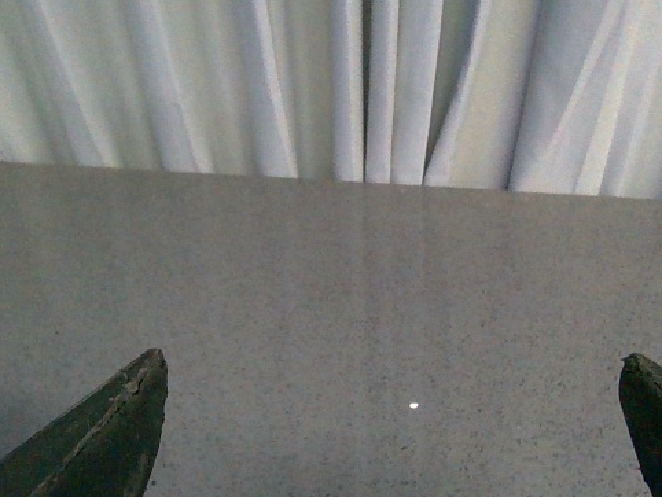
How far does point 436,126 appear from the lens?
62.3 cm

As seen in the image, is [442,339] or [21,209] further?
[21,209]

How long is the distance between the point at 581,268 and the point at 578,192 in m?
0.15

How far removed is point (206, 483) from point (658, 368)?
0.31 meters

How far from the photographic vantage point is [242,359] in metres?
0.43

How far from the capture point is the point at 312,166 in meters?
0.71

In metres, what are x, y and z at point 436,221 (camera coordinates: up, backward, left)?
(0.029, -0.596, -0.115)

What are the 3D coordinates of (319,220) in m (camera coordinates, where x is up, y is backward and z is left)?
(0.031, -0.608, 0.013)

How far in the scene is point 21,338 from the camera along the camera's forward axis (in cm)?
46.2

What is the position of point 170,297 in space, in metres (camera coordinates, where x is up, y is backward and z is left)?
(-0.044, -0.501, 0.145)

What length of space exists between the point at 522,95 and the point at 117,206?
484 millimetres

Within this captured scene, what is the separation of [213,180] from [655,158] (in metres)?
0.53

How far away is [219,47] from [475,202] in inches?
13.91

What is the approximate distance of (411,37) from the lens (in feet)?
1.83

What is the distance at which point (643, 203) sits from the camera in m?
0.61

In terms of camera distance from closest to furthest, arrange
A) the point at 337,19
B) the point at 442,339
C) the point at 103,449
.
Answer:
the point at 103,449 → the point at 442,339 → the point at 337,19

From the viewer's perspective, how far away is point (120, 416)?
0.268ft

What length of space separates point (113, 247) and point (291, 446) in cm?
32.7

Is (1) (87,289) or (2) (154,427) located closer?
(2) (154,427)

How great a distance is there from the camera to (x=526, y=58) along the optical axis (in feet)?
1.86

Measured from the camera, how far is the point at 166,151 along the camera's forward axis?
0.73m

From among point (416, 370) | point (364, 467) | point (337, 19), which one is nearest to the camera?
point (364, 467)

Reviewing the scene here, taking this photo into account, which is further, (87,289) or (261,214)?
(261,214)
